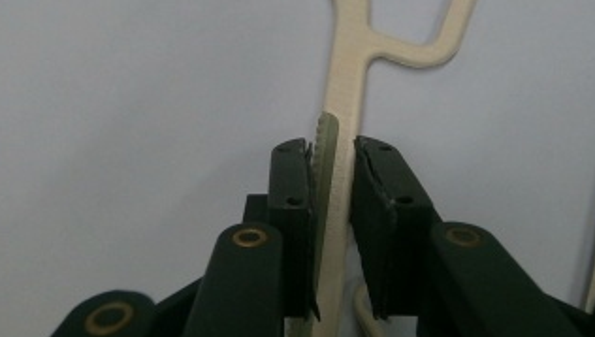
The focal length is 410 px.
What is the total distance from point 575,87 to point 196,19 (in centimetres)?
11.3

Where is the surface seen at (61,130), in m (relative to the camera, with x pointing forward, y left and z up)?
(0.123, 0.073, 0.012)

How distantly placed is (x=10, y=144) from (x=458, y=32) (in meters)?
0.140

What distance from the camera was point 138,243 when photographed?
0.113 m

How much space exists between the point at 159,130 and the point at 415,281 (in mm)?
83

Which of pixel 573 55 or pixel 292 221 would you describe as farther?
pixel 573 55

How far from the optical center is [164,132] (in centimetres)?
12.0

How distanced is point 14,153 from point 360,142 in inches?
4.14

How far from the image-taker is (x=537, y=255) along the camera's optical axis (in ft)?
0.340

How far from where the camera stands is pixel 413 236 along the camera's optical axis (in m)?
0.073

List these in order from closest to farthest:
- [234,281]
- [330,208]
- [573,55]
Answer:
[234,281] < [330,208] < [573,55]

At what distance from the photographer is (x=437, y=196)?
0.109 m

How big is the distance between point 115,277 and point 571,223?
12.0cm

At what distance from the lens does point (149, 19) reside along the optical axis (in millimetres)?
130

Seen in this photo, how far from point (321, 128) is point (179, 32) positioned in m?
0.062

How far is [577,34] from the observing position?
11.7 centimetres

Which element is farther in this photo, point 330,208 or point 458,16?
point 458,16

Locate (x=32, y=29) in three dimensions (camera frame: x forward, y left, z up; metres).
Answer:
(0.133, 0.089, 0.047)

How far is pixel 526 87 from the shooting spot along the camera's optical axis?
0.114 m

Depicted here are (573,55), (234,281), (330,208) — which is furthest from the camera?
(573,55)

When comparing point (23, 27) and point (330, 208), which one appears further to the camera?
point (23, 27)

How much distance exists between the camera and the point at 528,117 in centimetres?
11.2

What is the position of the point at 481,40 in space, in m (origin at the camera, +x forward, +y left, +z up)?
(0.119, -0.054, 0.038)
